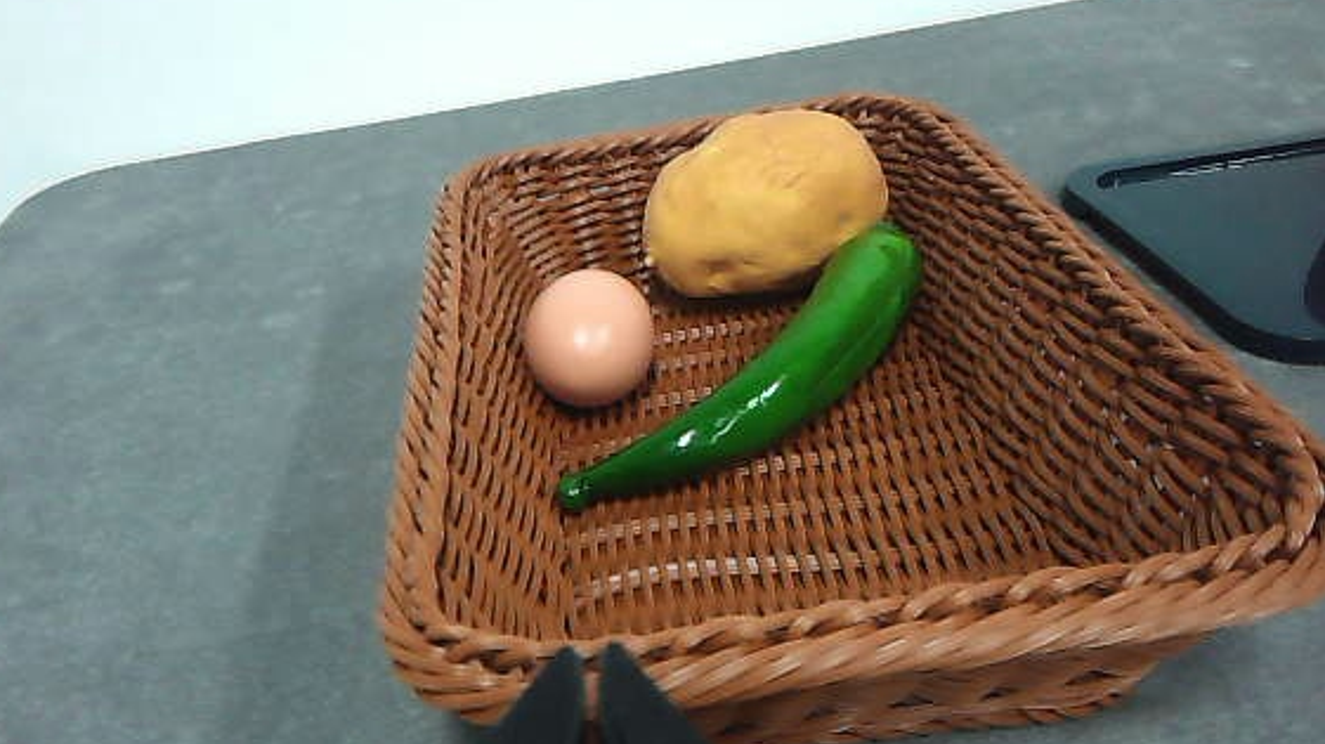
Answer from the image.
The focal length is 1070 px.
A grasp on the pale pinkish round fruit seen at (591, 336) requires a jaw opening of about 4.2 cm.
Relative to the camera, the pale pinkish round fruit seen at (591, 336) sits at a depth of 34.1 cm.
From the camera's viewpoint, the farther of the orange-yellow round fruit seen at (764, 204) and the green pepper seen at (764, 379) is the orange-yellow round fruit.
